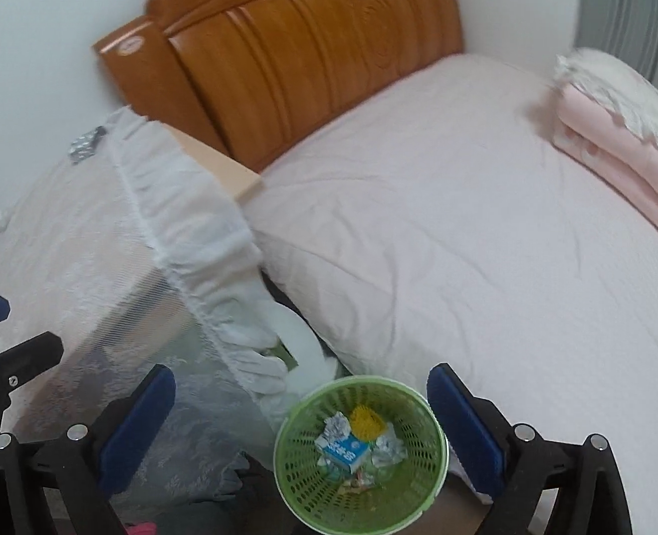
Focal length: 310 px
Is the point at (156, 234) out past 20 centimeters from the camera? Answer in JSON. Answer: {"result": true}
Is the point at (386, 338) or the point at (309, 338) the nearer one? Answer in JSON. Answer: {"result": "point at (386, 338)"}
Give the depth of the point at (558, 240) relative to the camera. Measure in centimetres. Answer in JSON. Answer: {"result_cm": 56.5}
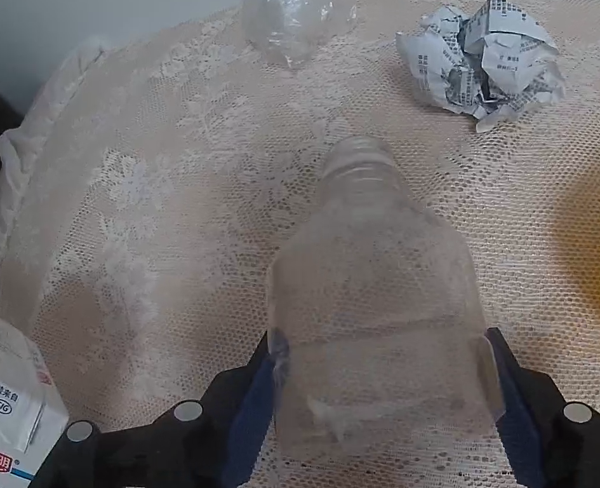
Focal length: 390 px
Is the point at (581, 251) out past 30 centimeters from the camera? Answer in JSON. Answer: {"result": false}
Is the point at (449, 112) or the point at (592, 239) the nearer one? Answer in JSON. Answer: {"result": "point at (592, 239)"}
Give the depth of the point at (57, 216) relative to the camera. Measure in centimetres. Answer in JSON. Answer: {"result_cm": 24.9}
